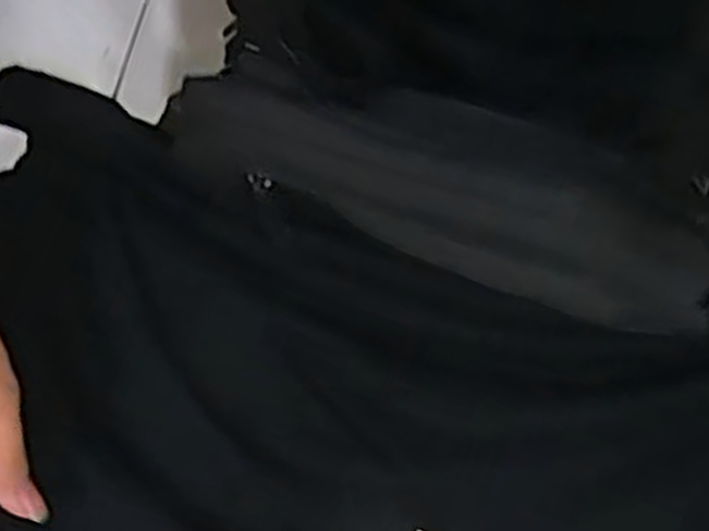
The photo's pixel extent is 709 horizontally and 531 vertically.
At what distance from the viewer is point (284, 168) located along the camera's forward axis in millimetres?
389

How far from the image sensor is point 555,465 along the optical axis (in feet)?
1.476

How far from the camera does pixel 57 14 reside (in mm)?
735

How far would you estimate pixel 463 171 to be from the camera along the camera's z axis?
36.7 centimetres

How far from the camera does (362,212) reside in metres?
0.404

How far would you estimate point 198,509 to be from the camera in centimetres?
49.9

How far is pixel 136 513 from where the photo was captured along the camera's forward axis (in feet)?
1.643

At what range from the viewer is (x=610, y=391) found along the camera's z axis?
45.0 centimetres

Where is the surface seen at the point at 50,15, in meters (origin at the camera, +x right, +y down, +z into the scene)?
(-0.230, -0.186, 0.736)

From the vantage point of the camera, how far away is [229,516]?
0.499 metres
